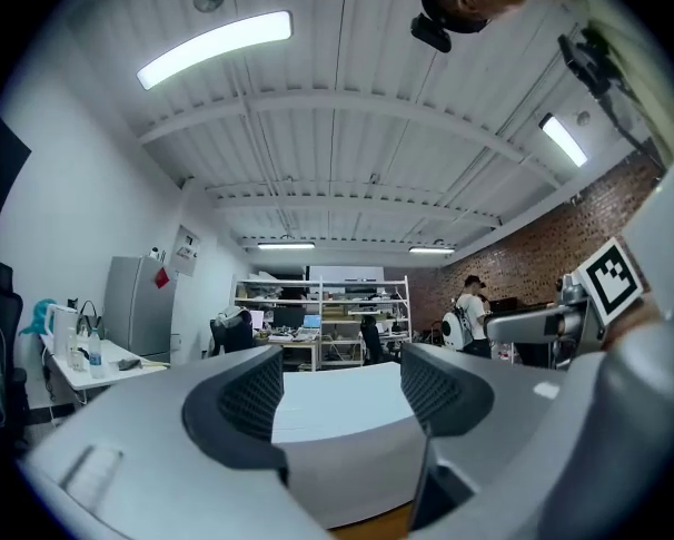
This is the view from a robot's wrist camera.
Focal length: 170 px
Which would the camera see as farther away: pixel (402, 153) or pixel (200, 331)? That's pixel (200, 331).
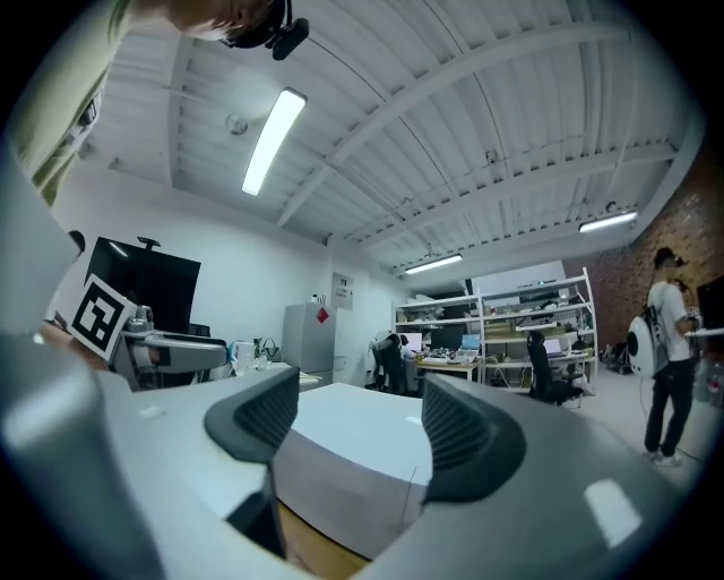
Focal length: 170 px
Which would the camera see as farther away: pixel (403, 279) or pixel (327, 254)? That's pixel (403, 279).
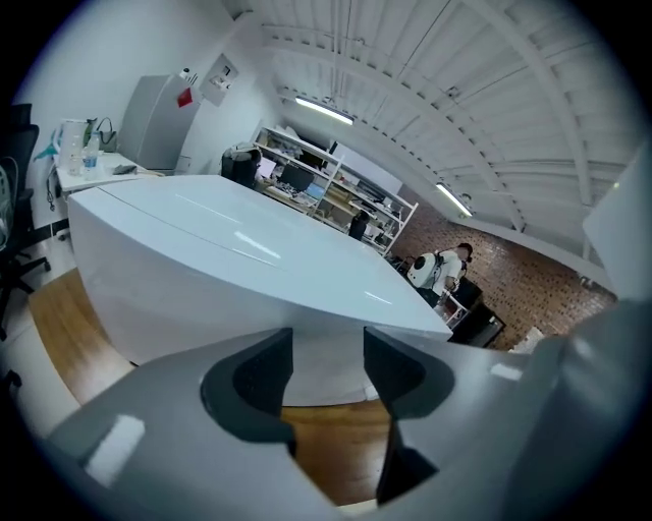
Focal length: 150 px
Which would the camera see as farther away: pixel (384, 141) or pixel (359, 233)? That's pixel (384, 141).
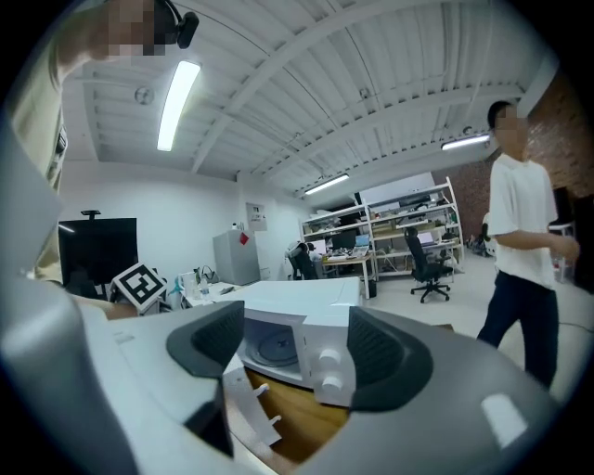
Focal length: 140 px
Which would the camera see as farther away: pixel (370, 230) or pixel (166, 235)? That's pixel (370, 230).
